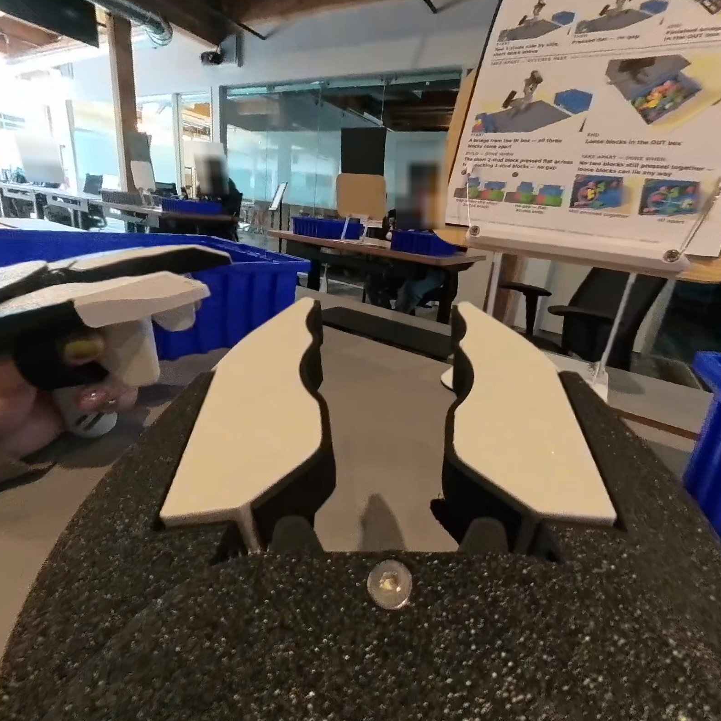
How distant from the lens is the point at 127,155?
4481 mm

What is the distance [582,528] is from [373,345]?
0.45 m

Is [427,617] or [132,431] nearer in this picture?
[427,617]

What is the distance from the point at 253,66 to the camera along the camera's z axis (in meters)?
4.71

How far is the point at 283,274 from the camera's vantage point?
0.47m

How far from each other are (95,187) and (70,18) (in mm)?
1709

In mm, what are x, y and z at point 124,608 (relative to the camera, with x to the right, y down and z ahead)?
(-31, 33, 56)

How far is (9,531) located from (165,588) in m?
0.22

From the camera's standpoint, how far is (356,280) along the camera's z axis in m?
4.94

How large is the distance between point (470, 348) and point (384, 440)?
8.40 inches

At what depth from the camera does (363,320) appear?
61.3cm

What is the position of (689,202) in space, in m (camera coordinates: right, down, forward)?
(0.314, -0.152, 0.311)

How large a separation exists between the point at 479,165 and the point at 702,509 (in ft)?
1.28

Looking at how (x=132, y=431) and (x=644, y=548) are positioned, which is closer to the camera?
(x=644, y=548)

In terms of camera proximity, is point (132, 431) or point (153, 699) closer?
point (153, 699)

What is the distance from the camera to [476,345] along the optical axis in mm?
98

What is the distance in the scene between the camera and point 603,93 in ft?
1.13

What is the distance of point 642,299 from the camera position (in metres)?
1.19

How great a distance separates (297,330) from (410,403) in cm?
26.6

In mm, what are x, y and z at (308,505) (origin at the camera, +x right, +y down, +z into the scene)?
(-9, 27, 75)

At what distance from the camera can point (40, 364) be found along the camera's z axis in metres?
0.20
